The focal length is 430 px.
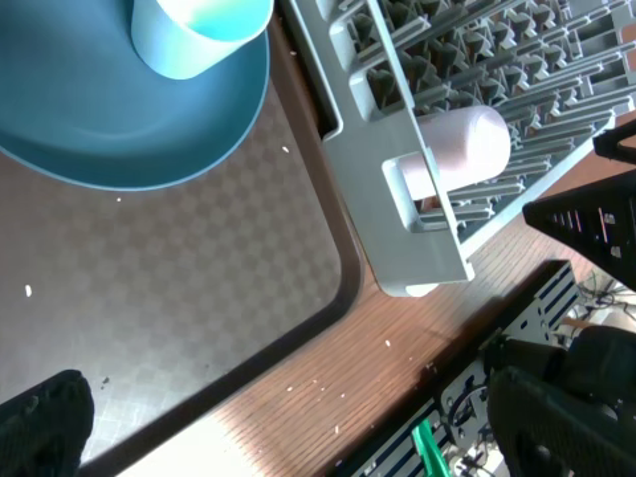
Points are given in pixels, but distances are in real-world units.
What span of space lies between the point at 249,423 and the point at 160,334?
0.344 feet

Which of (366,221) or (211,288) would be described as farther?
(366,221)

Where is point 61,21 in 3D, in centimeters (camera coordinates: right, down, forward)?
(-16.5, -13.9, 26.3)

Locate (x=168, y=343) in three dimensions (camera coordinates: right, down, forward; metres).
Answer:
(-0.106, 0.074, 0.297)

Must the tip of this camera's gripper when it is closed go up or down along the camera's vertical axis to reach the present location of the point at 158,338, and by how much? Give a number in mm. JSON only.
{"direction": "down", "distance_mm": 36}

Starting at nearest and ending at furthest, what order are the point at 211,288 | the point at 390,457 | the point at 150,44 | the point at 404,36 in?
the point at 150,44, the point at 211,288, the point at 404,36, the point at 390,457

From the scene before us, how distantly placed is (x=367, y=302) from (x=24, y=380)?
278mm

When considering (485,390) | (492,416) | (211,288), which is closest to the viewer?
(492,416)

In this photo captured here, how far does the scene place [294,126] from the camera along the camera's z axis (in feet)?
1.190

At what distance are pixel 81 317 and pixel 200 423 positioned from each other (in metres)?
0.116

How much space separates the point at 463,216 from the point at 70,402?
0.393m

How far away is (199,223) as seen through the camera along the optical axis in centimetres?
31.3

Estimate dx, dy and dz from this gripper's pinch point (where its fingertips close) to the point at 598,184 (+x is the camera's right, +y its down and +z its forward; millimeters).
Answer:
(155, -62, 141)

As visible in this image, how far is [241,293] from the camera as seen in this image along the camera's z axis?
0.331 meters

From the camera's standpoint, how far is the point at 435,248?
34.6cm

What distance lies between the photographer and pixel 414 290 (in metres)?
0.402

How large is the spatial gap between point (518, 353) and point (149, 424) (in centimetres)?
35.9

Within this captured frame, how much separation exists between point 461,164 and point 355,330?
6.76 inches

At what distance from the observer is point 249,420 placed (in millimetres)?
336

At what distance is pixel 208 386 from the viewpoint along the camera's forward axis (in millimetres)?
313

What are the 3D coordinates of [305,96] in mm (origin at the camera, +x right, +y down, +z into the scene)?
(-11, -121, 367)

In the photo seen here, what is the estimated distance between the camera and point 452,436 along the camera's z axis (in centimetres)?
43.3

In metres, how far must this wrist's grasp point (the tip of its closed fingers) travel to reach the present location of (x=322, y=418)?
0.307

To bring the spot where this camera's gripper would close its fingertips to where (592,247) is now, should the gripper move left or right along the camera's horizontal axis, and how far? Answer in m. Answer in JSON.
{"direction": "right", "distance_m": 0.163}

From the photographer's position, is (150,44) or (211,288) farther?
(211,288)

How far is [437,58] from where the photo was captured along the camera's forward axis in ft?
1.520

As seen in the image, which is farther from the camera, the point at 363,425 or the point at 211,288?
the point at 363,425
